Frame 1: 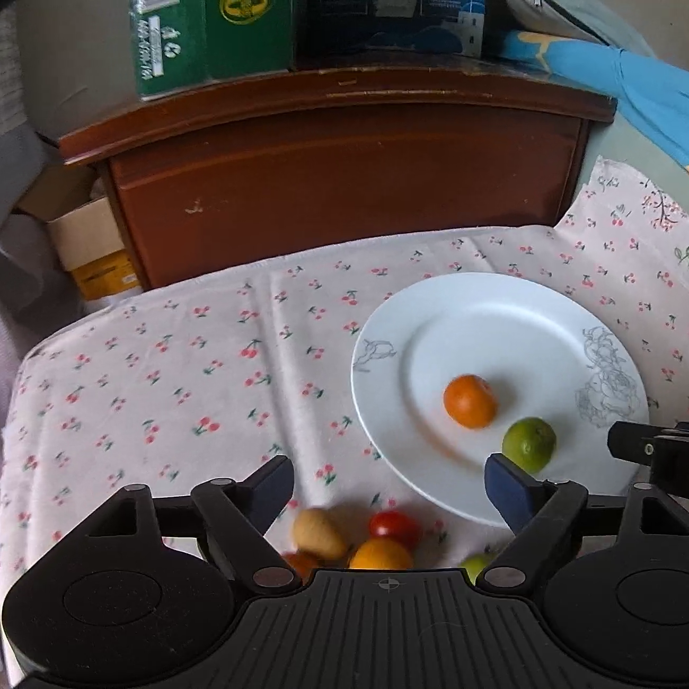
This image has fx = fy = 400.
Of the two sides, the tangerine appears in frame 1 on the right.
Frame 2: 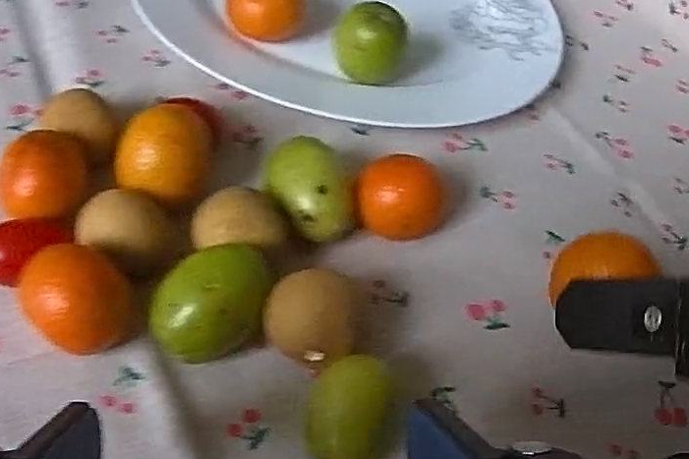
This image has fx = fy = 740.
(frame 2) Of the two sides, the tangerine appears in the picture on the left.
